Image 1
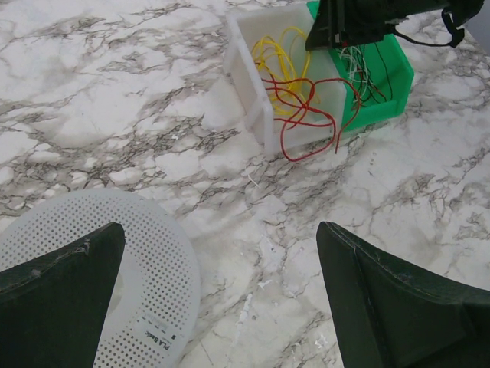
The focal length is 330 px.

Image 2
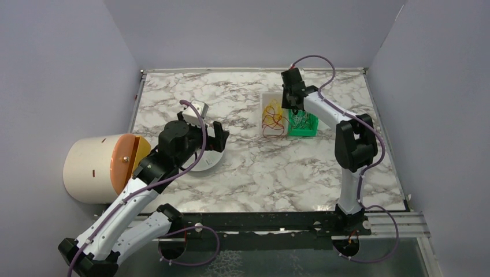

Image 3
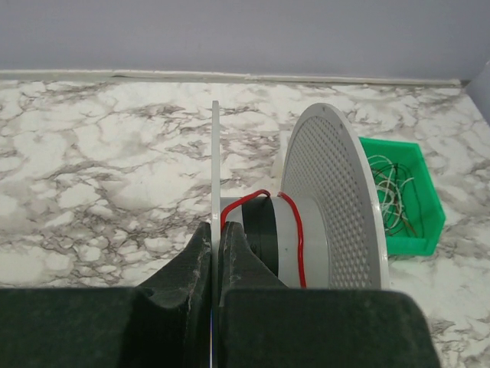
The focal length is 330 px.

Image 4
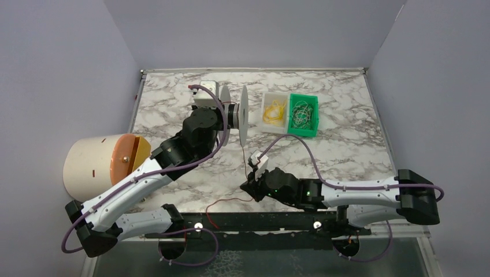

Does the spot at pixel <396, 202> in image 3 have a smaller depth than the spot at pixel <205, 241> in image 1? No
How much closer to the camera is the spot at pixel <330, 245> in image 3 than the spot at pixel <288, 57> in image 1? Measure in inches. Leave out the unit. 13.5
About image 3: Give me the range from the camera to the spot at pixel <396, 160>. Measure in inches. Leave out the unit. 22.4
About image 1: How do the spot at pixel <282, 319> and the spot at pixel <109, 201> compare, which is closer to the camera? spot at pixel <109, 201>
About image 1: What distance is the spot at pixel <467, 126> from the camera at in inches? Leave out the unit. 22.5
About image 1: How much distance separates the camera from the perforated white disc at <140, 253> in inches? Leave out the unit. 12.5
